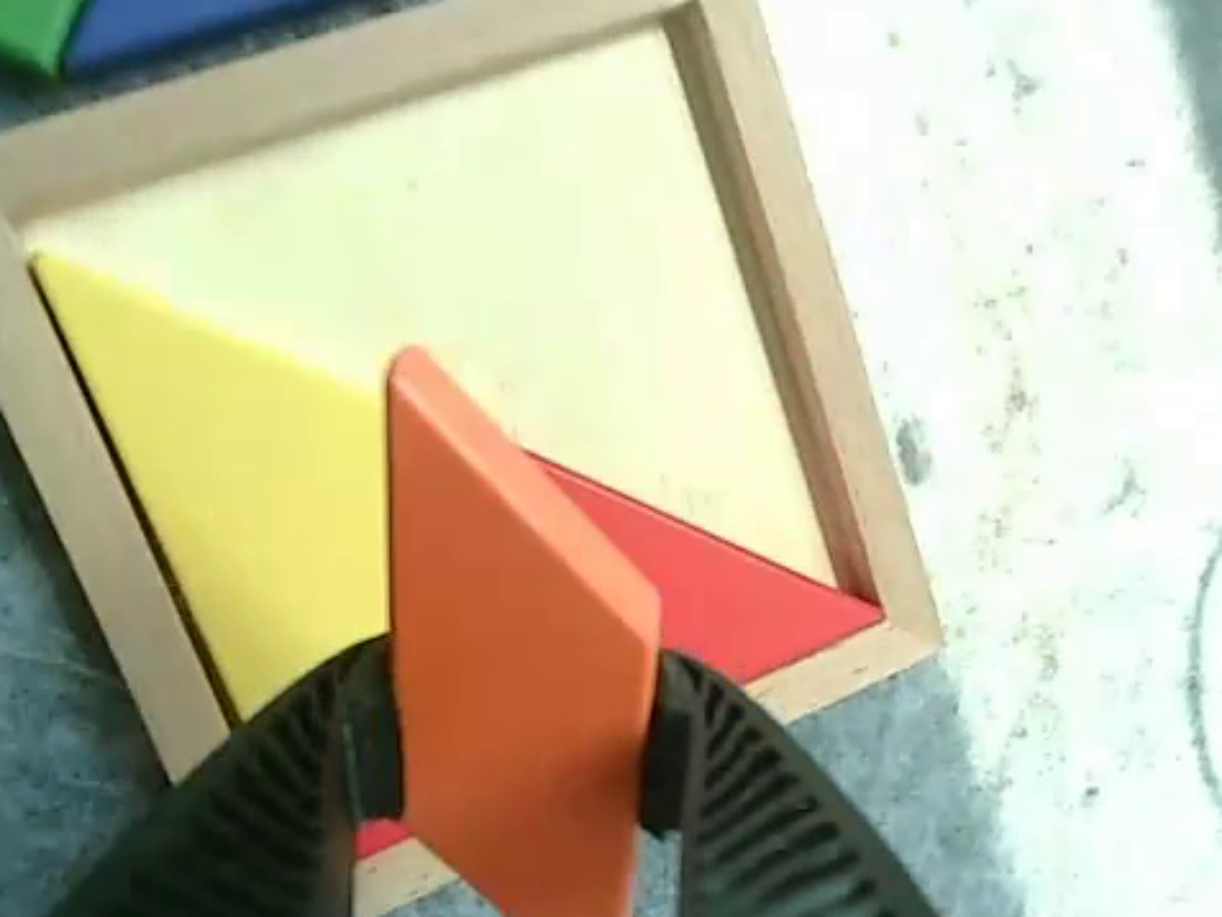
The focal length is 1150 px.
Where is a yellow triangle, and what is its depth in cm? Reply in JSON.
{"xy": [252, 457], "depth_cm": 16.0}
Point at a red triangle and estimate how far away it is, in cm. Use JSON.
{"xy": [736, 610], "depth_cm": 18.1}
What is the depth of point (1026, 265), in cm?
20.2
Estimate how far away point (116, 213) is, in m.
0.155
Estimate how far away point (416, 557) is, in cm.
10.7
